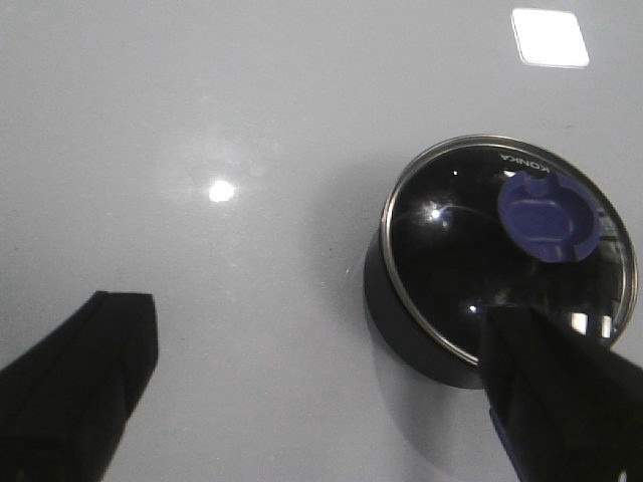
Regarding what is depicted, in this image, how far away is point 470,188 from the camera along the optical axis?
13.63 inches

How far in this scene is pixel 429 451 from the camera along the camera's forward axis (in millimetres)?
354

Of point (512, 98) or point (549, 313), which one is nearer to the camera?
point (549, 313)

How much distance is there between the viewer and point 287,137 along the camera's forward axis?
45.6 cm

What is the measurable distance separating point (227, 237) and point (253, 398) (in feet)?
0.42

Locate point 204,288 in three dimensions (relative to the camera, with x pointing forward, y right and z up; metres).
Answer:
(0.385, -0.092, -0.055)

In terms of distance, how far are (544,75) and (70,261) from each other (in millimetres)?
491

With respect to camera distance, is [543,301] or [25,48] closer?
[543,301]

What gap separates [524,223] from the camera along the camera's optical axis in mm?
288

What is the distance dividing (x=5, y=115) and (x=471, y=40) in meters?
0.46

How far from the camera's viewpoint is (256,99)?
471 mm

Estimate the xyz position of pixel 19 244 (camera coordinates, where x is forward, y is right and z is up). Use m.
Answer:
(0.382, -0.233, -0.020)

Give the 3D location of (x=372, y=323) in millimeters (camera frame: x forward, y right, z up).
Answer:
(389, 39, -83)

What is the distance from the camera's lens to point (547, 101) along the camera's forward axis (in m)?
0.51

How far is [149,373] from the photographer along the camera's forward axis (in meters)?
0.11

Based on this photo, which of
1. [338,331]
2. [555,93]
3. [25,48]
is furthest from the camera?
[555,93]

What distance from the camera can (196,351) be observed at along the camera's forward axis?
14.33 inches

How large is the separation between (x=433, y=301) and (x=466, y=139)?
0.13m

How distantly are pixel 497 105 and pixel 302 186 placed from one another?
0.734ft

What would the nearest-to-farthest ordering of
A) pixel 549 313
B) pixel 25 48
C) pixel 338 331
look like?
pixel 549 313 < pixel 338 331 < pixel 25 48

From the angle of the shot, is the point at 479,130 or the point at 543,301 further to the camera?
the point at 479,130

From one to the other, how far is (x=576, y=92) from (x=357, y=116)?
241 millimetres

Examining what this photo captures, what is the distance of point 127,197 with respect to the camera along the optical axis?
0.41 meters
